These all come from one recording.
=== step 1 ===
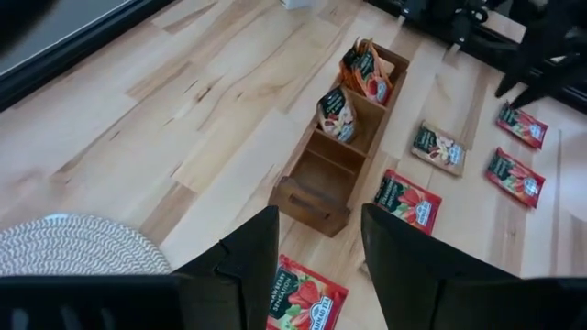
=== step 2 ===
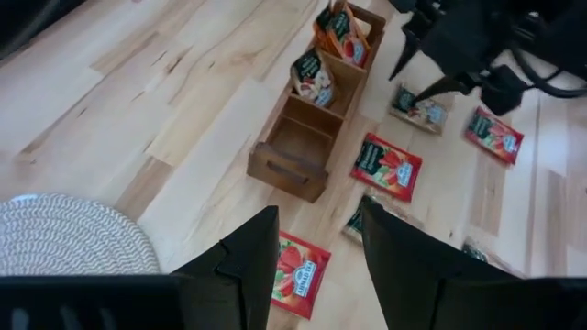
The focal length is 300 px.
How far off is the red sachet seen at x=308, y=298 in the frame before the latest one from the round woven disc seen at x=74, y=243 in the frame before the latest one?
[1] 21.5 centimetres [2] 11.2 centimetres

1

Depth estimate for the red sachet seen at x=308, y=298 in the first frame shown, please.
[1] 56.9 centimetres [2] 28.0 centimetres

2

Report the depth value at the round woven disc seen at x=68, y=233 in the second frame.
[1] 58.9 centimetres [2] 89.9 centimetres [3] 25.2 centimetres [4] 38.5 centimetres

3

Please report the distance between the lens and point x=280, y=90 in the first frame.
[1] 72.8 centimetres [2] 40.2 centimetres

2

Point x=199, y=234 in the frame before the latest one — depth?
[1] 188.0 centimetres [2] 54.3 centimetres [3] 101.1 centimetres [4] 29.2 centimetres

4

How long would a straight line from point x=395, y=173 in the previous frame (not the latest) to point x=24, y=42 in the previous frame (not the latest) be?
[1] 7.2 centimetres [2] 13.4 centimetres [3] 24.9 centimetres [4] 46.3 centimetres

4

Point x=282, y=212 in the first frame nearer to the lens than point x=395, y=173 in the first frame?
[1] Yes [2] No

1

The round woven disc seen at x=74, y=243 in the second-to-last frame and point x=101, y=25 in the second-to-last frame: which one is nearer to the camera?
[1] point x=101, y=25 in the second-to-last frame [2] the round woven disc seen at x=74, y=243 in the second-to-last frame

2

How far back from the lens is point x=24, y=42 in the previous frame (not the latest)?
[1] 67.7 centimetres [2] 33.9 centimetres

2

